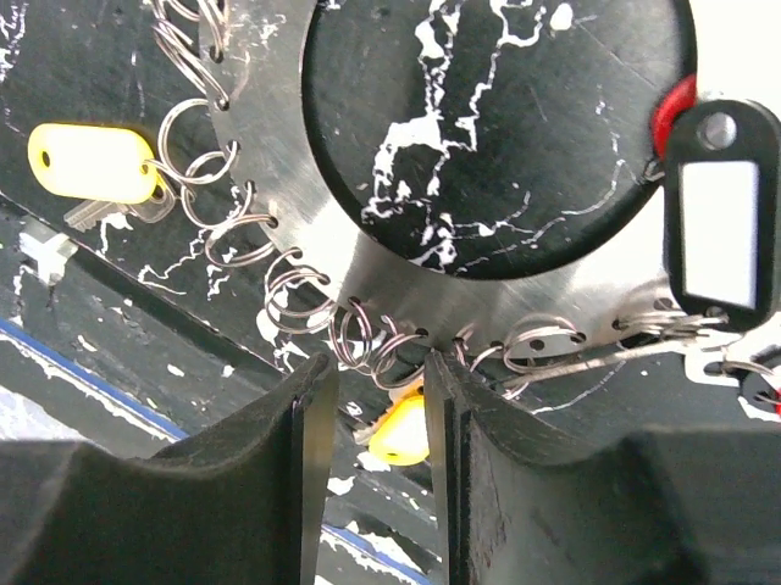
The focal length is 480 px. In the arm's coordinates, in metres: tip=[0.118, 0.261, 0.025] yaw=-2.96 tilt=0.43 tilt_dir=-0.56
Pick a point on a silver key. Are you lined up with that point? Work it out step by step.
Silver key: at (82, 218)
Spot straight below the gripper: (375, 333)
Offset right in the picture ≈ -0.109 m
Offset up in the picture ≈ 0.024 m
Picture right, in the arm's axes = (cos(yaw), sin(yaw)) = (cos(-2.96), sin(-2.96)) = (-0.984, -0.181)
Picture up, in the arm's axes = (-sin(yaw), cos(yaw)) = (0.181, -0.984)
Move = offset right · picture right + offset up · picture up = -0.109 · (-0.984, -0.181) + 0.024 · (0.181, -0.984) = (0.112, -0.004) m
Goal = tip + move = (0.118, 0.261) + (0.112, -0.004) = (0.230, 0.257) m
Length of the move = √(0.112² + (-0.004)²) = 0.112 m
Lined up (within 0.02 m)? 0.112 ≥ 0.02, so no
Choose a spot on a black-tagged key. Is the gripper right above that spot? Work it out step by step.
Black-tagged key: at (723, 183)
Spot straight below the gripper: (375, 333)
Offset right in the picture ≈ 0.078 m
Offset up in the picture ≈ 0.064 m
Picture right, in the arm's axes = (cos(yaw), sin(yaw)) = (cos(-2.96), sin(-2.96)) = (-0.984, -0.181)
Picture up, in the arm's axes = (-sin(yaw), cos(yaw)) = (0.181, -0.984)
Move = offset right · picture right + offset up · picture up = 0.078 · (-0.984, -0.181) + 0.064 · (0.181, -0.984) = (-0.065, -0.077) m
Goal = tip + move = (0.118, 0.261) + (-0.065, -0.077) = (0.053, 0.184) m
Length of the move = √((-0.065)² + (-0.077)²) = 0.101 m
Lined up (within 0.02 m)? 0.101 ≥ 0.02, so no
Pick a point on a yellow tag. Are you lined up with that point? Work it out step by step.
Yellow tag: at (77, 161)
Spot straight below the gripper: (375, 333)
Offset right in the picture ≈ -0.100 m
Offset up in the picture ≈ 0.047 m
Picture right, in the arm's axes = (cos(yaw), sin(yaw)) = (cos(-2.96), sin(-2.96)) = (-0.984, -0.181)
Picture up, in the arm's axes = (-sin(yaw), cos(yaw)) = (0.181, -0.984)
Move = offset right · picture right + offset up · picture up = -0.100 · (-0.984, -0.181) + 0.047 · (0.181, -0.984) = (0.107, -0.028) m
Goal = tip + move = (0.118, 0.261) + (0.107, -0.028) = (0.225, 0.233) m
Length of the move = √(0.107² + (-0.028)²) = 0.111 m
Lined up (within 0.02 m)? 0.111 ≥ 0.02, so no
